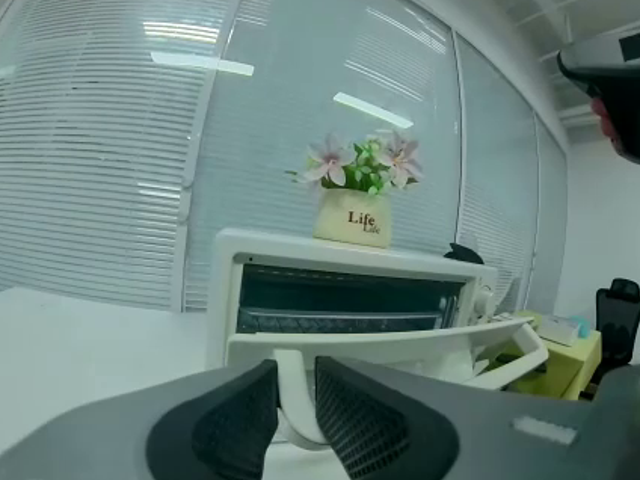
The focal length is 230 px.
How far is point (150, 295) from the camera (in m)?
0.600
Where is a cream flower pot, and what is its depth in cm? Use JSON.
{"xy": [350, 216], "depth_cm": 31.4}
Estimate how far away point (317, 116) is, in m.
0.668
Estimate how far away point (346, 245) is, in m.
0.239
